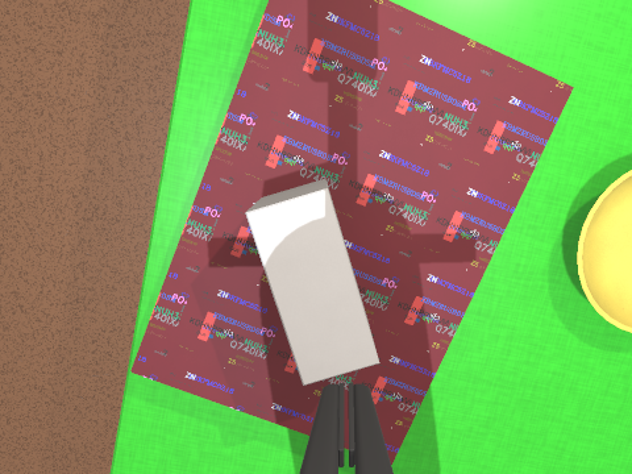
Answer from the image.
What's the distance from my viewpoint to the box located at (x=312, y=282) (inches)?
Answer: Approximately 8.7 inches.
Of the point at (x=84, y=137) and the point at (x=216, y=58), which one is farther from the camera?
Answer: The point at (x=84, y=137).
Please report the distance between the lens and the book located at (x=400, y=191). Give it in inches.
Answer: Approximately 10.8 inches.
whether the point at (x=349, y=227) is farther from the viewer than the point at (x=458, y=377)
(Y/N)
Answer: N.
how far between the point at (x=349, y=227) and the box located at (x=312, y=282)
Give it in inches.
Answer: Approximately 2.7 inches.
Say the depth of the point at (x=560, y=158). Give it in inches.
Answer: Approximately 11.8 inches.
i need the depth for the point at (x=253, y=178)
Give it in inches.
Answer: Approximately 10.8 inches.
